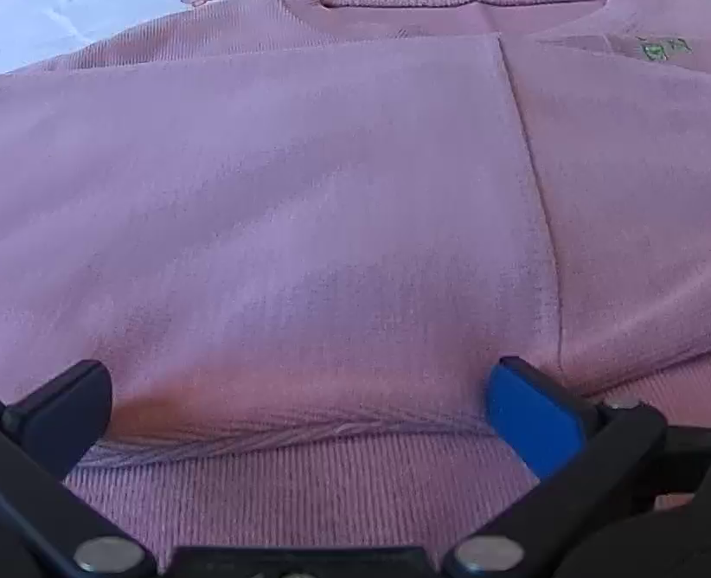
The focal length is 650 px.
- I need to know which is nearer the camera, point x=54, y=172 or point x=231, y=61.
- point x=54, y=172
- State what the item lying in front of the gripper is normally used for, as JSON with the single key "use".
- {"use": "worn as clothing"}
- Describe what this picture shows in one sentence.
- A pink ribbed garment lies folded on a pale surface, with a gripper's two dark fingers, one with a blue pad, reaching over it.
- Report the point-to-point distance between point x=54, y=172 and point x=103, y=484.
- 0.112 meters
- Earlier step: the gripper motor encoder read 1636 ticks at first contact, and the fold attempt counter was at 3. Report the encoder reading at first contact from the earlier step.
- 1636 ticks
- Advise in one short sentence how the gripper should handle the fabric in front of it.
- Pinch the fabric gently and lift it slowly so the folds stay in place.
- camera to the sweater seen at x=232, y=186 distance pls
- 0.186 meters
